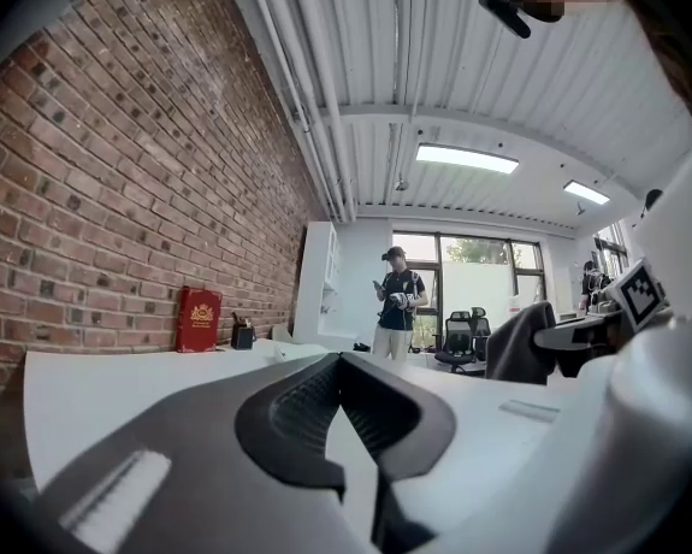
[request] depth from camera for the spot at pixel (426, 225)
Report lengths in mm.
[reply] The camera is 3323 mm from the spot at pixel (426, 225).
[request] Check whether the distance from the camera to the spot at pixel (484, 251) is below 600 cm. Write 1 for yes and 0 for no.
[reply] 1
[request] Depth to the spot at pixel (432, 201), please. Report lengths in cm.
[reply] Roughly 302.7 cm from the viewpoint.
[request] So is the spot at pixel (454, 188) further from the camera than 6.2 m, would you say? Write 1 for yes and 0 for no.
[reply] 0
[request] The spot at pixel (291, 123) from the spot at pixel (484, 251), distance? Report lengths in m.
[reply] Somewhere around 4.194 m.
